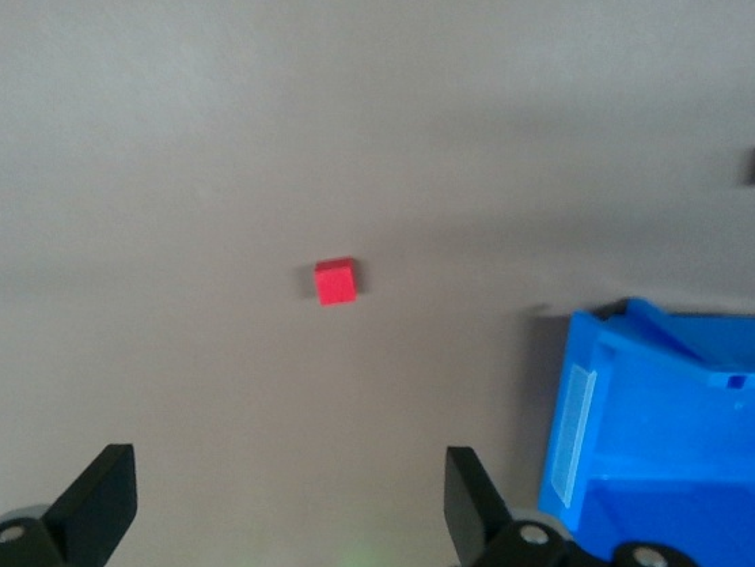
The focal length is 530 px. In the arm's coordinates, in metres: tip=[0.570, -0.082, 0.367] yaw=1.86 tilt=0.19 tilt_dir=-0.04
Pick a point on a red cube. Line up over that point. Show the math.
Red cube: pixel (334, 275)
Going straight down, the gripper lands at: (337, 242)
Gap right in the image ~ -0.002 m
Gap up in the image ~ -0.029 m
Image right, in the arm's axes = (cos(yaw), sin(yaw)) = (cos(1.86), sin(1.86)) = (-0.285, 0.958)
Image up, in the arm's axes = (-sin(yaw), cos(yaw)) = (-0.958, -0.285)
Move = gap right * image right + gap up * image up = -0.002 * (-0.285, 0.958) + (-0.029) * (-0.958, -0.285) = (0.028, 0.006) m
Goal = tip + move = (0.570, -0.082) + (0.028, 0.006) = (0.598, -0.076) m
Distance to move = sqrt(0.028**2 + 0.006**2) = 0.029 m
Lined up to begin with (within 0.02 m)? 0.029 >= 0.02, so no
